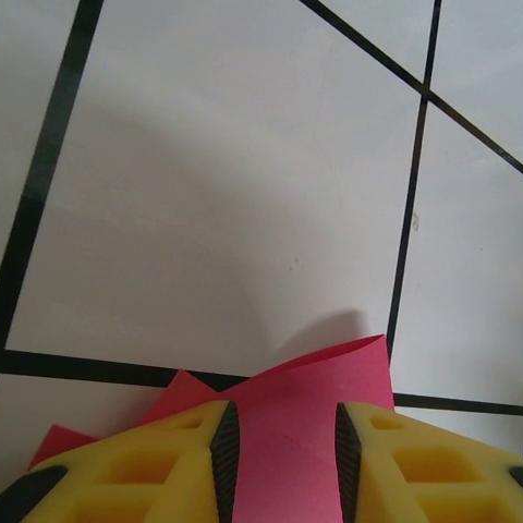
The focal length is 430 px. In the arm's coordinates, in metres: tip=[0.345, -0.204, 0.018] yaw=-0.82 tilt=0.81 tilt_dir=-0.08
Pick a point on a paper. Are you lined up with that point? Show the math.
Paper: at (288, 476)
Spot straight below the gripper: (262, 411)
Error right in the image ≈ 0.008 m
Error up in the image ≈ -0.017 m
Image right, in the arm's axes = (cos(yaw), sin(yaw)) = (cos(-0.82), sin(-0.82)) = (0.682, -0.731)
Image up, in the arm's axes = (-sin(yaw), cos(yaw)) = (0.731, 0.682)
Move = error right × image right + error up × image up = 0.008 × (0.682, -0.731) + (-0.017) × (0.731, 0.682) = (-0.007, -0.017) m
New position = tip + move = (0.345, -0.204) + (-0.007, -0.017) = (0.338, -0.221) m
Length of the move = √((-0.007)² + (-0.017)²) = 0.018 m
Lined up (within 0.02 m)? 0.018 < 0.02, so yes
